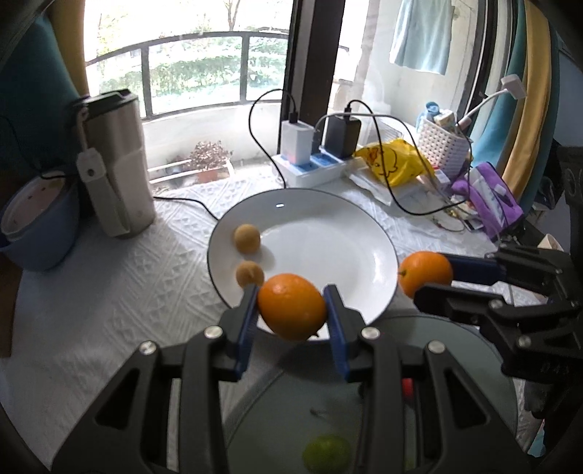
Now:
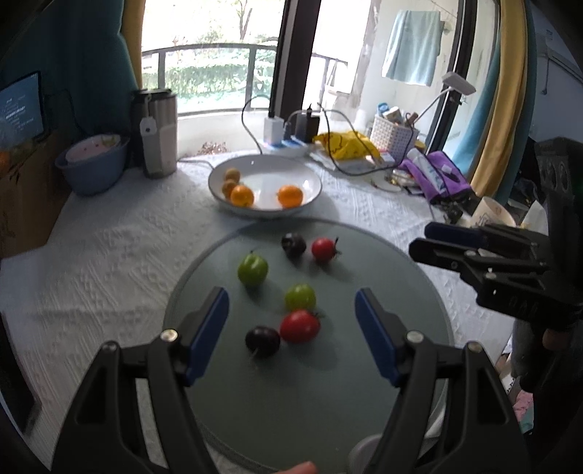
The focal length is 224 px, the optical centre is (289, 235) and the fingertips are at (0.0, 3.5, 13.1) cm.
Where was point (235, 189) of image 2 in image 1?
[263, 289]
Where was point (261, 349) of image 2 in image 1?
out of view
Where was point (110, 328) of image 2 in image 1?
out of view
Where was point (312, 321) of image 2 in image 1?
out of view
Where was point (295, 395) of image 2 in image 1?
out of view
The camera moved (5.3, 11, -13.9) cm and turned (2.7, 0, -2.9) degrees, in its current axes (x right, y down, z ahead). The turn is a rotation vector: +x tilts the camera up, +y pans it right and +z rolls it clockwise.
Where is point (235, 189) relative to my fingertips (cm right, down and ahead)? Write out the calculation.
Same point in image 1: (263, 289)
Lens distortion: small
Corrected for the turn = (263, 289) rotated by (-2.7, 0, 2.9) degrees = (260, 299)
Disparity in y = 299 - 189 = 110 px
Pixels from centre = 299 - 235 = 64 px
Depth = (focal length · move down - pixels from centre · move ahead) / disparity = (224 · 11 - 64 · (-13.9)) / 110 = (2464 - (-889.6)) / 110 = 3353.6 / 110 = 30.5 cm
Right of the camera ≈ -7.7 cm
Down from the camera ≈ -6.4 cm
From the fingertips = (right, down, depth) - fingertips = (-7.7, -6.4, 30.5) - (0.0, 3.5, 13.1) = (-7.7, -9.9, 17.4) cm
Is that point where the fingertips would close? no
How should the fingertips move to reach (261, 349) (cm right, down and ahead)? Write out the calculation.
Same point in image 1: out of view, so can't triangulate
Estimated depth ≈ 15.9 cm
Right of the camera ≈ -2.3 cm
Down from the camera ≈ 9.0 cm
From the fingertips = (right, down, depth) - fingertips = (-2.3, 9.0, 15.9) - (0.0, 3.5, 13.1) = (-2.3, 5.5, 2.8) cm
Is that point where the fingertips would close? no
